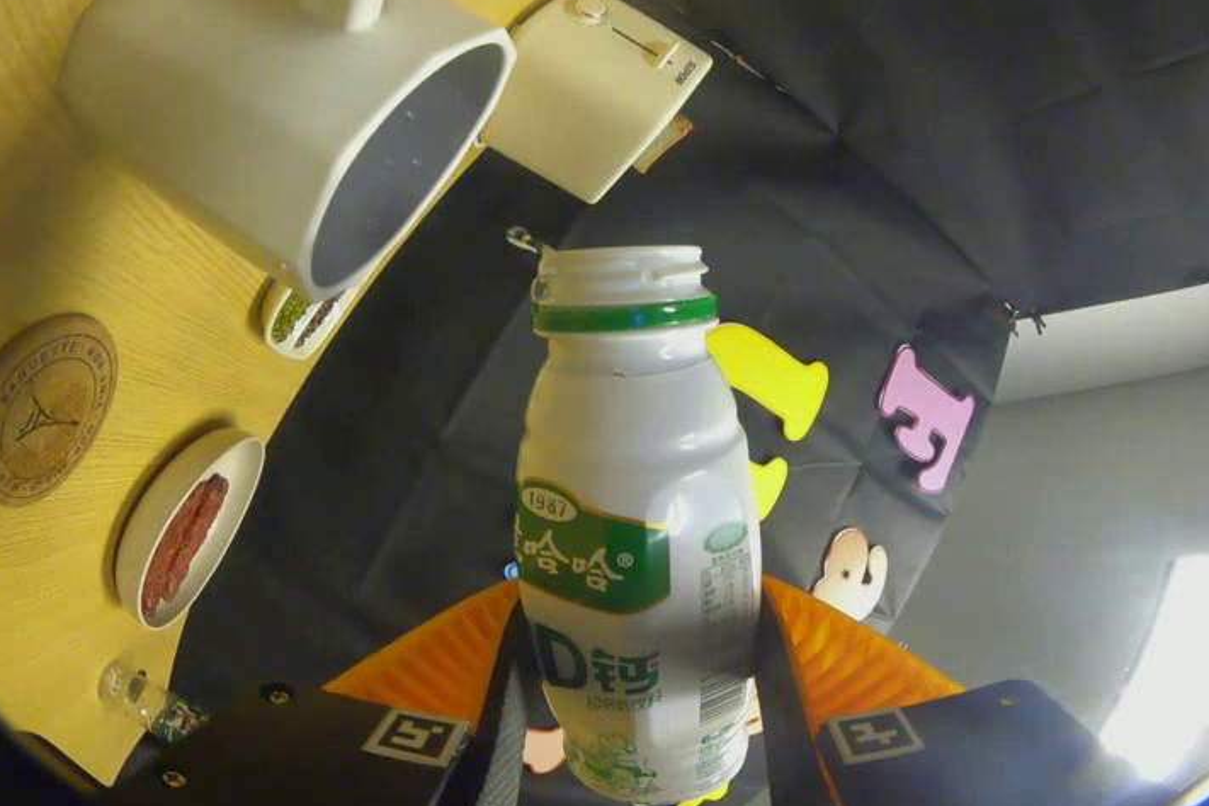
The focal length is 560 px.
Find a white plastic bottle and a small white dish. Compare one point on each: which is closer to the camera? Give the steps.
White plastic bottle: at (635, 538), depth ≈ 9.4 cm
Small white dish: at (220, 453), depth ≈ 29.4 cm
Comparison: 9.4 < 29.4
Closer: white plastic bottle
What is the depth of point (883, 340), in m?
1.239
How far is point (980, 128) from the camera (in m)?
1.063
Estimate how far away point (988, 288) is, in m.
1.568
